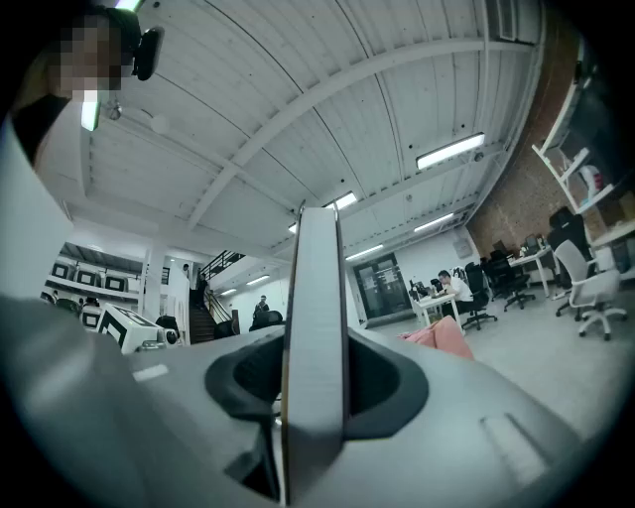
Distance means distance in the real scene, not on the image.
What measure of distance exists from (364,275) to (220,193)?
539.7cm

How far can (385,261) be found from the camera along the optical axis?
5591 mm

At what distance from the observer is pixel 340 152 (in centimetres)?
184.9

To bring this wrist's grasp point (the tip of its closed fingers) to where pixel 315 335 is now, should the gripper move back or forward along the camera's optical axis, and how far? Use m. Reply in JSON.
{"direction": "back", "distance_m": 0.027}

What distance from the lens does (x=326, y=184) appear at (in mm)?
2355

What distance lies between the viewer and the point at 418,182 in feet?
7.738

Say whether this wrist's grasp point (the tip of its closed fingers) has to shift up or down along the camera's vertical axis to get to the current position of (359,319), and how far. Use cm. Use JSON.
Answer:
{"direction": "down", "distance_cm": 241.3}

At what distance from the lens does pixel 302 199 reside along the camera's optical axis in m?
2.571

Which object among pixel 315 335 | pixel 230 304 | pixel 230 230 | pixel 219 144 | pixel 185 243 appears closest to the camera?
pixel 315 335

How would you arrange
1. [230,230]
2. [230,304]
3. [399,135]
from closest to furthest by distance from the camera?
1. [399,135]
2. [230,230]
3. [230,304]

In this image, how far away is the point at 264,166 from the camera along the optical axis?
180.7 cm

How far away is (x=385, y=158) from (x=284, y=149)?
1.563 meters

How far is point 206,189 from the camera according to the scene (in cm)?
182.5

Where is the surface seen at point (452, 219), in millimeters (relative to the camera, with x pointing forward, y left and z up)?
(4172, -4819, 1221)

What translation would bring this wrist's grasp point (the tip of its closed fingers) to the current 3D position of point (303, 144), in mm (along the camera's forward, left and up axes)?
(1544, 177, 1453)

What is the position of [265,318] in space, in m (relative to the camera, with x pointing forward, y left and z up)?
(1.649, 0.623, -0.778)

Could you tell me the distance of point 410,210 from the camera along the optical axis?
358.7 centimetres

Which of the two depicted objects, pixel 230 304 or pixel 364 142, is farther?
pixel 230 304

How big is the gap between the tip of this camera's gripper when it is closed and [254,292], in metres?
5.640

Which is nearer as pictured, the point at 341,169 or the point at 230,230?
the point at 341,169

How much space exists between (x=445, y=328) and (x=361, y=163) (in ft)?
7.683

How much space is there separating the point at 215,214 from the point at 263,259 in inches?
67.41

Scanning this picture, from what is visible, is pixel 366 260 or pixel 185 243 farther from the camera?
pixel 366 260

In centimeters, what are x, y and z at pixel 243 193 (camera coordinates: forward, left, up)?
(216.3, 118.9, 96.6)

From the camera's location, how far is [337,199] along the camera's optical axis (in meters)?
2.127

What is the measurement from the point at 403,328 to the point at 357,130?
4.904 metres

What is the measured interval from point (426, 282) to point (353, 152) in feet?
16.664
